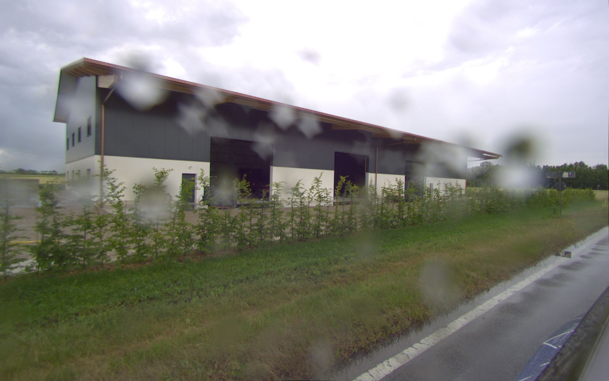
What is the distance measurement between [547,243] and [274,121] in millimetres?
23217

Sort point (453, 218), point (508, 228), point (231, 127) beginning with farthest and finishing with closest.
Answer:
point (231, 127) > point (453, 218) > point (508, 228)

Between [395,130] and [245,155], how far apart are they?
27.0 meters

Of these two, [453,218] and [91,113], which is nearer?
[453,218]

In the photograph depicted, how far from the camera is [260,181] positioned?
148 feet

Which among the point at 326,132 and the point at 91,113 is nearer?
the point at 91,113

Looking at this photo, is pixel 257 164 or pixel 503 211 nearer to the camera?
pixel 503 211

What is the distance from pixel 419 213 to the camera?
13.4 metres

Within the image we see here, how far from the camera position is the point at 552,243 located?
7.80 metres

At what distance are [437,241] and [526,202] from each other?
56.6 ft

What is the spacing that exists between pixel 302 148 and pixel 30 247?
26.0 m

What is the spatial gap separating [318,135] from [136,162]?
1709cm

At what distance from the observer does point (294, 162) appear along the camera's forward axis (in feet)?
97.7

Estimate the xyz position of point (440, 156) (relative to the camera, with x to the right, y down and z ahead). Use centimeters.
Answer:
(2158, -450, 4864)

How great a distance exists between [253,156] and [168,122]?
30.1 m

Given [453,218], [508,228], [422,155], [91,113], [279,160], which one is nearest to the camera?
[508,228]

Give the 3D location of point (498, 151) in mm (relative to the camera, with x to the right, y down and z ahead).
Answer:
(32038, -5446, 50847)

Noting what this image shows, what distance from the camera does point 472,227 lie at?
44.3ft

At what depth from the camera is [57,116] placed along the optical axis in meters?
35.3

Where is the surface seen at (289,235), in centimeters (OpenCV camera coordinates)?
(-32, 131, 894)

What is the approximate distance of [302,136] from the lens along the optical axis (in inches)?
1192

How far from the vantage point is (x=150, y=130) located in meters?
21.5

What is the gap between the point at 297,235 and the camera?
916cm
